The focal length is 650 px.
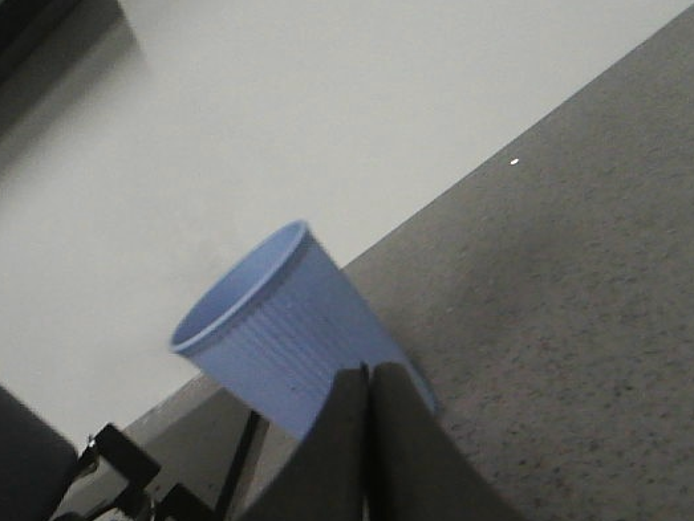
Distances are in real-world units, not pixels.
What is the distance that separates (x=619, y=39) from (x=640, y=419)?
380mm

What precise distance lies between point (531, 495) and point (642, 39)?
1.353 feet

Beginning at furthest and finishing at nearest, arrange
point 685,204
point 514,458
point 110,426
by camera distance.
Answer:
point 110,426 > point 685,204 > point 514,458

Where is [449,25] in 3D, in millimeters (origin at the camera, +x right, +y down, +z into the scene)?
(81, -187, 514)

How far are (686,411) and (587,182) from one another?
21.6cm

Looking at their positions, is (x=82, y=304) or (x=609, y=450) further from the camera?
(x=82, y=304)

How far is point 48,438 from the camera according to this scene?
1.285 feet

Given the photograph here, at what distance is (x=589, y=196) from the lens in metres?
0.39

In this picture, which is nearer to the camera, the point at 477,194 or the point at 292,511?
the point at 292,511

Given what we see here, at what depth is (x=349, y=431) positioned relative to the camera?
3.65 inches

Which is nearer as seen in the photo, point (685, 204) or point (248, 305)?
point (248, 305)

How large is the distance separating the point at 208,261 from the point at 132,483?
227mm

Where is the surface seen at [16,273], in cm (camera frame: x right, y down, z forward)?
(-30.9, 1.2, 62.7)

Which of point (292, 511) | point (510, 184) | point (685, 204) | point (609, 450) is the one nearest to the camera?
point (292, 511)

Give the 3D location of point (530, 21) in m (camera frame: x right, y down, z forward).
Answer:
(0.145, -0.189, 0.509)

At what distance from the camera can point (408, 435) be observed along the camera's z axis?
0.09m

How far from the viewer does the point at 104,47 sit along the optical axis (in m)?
0.54

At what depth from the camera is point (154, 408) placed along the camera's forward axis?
0.63m

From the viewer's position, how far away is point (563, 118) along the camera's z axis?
0.52m

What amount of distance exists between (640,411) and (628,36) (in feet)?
1.24

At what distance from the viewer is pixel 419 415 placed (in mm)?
96

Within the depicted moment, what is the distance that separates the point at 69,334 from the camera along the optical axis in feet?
2.14

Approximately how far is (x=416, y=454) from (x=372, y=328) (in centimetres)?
21.5
